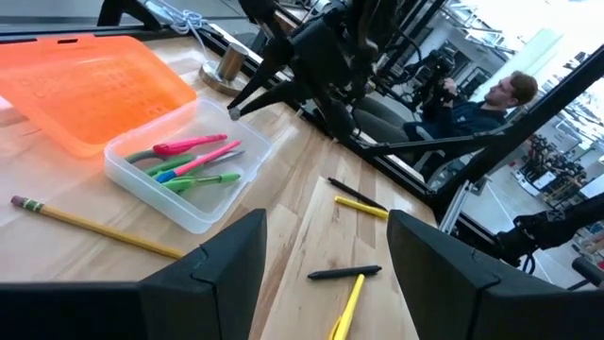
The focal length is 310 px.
- gripper cam: up or down to line up with the yellow pen seen at (346, 319)?
1) up 2) down
- 2) down
- Operator check: the yellow pen seen at (346, 319) left or right of TCP?
1) right 2) left
- 1) right
- Is the pink pen seen at (166, 149) leftwards compared to the claw?
1) Yes 2) No
- 1) Yes
- Please estimate the fingertips' distance from the yellow pencil seen at (36, 207).
1) 10.5 inches 2) 17.2 inches 3) 6.4 inches
- 1) 10.5 inches
- From the camera, how far is the yellow pen seen at (346, 319)?
1) 13.5 inches 2) 8.2 inches
- 1) 13.5 inches
- Looking down the gripper's axis, how far ahead of the tips is the pink pen seen at (166, 149)?
1) 9.9 inches 2) 17.9 inches
- 1) 9.9 inches
